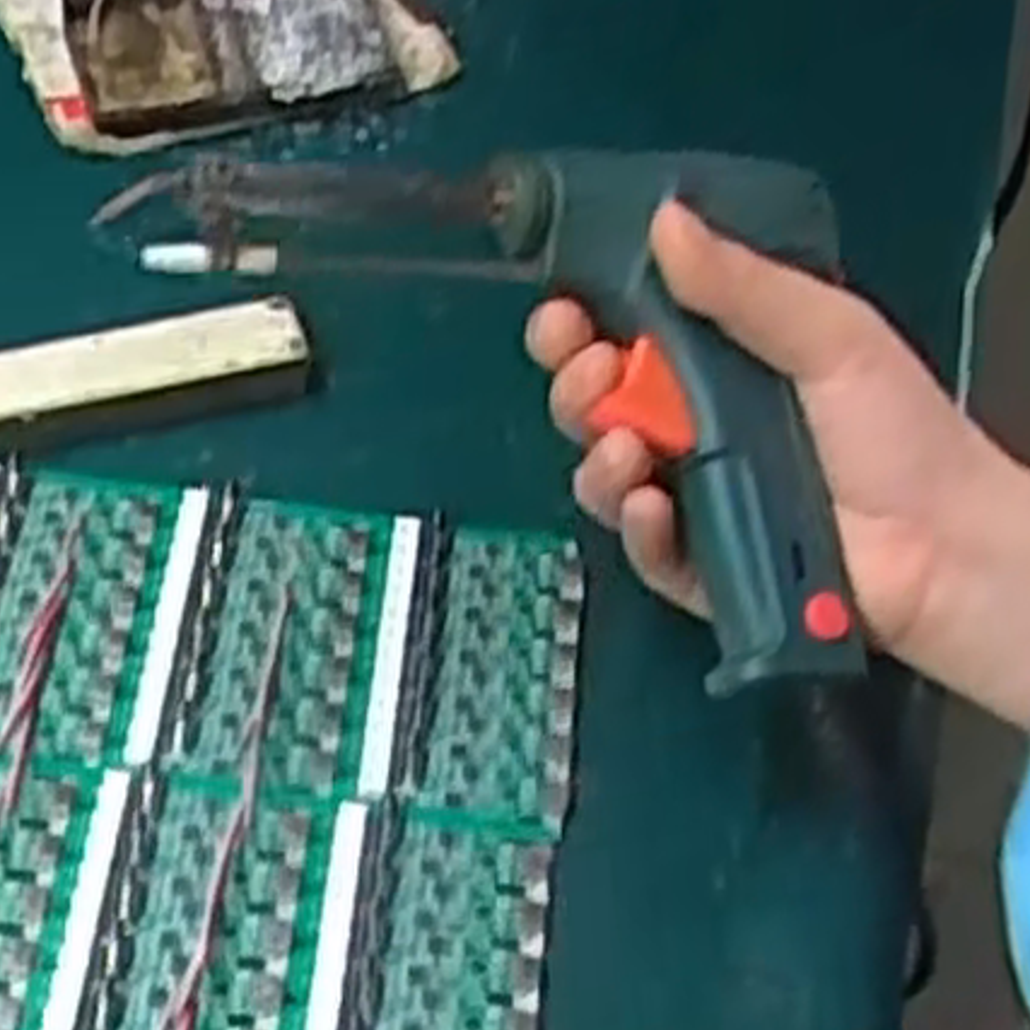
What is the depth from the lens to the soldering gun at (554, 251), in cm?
45.2
